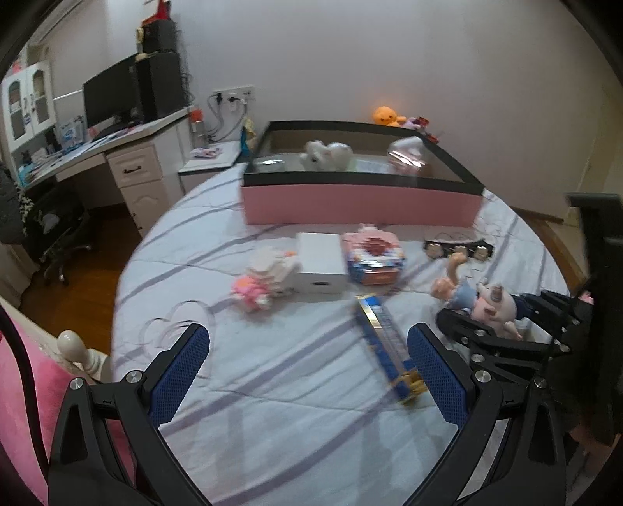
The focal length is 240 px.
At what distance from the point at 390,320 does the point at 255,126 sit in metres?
1.392

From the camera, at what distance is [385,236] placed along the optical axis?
7.77 inches

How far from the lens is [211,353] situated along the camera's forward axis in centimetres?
14.2

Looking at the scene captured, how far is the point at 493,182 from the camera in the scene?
1417mm

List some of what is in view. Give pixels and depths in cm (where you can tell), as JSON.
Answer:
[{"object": "white box", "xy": [319, 261], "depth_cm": 18.0}, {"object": "desk", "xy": [129, 171], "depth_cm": 83.6}, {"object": "bedpost knob", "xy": [70, 343]}, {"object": "pink block house", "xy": [372, 255], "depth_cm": 18.4}]

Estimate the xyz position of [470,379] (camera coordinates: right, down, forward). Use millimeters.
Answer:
(58, 43, 61)

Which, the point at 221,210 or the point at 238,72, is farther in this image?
the point at 238,72

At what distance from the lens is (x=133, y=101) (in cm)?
88.7

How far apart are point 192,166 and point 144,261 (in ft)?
3.466

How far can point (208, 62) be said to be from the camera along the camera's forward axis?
3.028 ft

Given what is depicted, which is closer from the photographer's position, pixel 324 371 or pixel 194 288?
pixel 324 371

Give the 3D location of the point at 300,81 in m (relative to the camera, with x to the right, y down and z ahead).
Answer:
(-0.028, -0.950, 1.052)

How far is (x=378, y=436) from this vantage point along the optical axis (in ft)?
0.340

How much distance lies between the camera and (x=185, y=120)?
101.6 centimetres

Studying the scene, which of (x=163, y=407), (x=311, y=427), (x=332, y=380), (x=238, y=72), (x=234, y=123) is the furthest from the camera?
(x=234, y=123)

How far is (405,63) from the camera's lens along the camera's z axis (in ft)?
3.067

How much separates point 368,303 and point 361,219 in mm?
114

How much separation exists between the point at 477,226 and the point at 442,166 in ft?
0.363
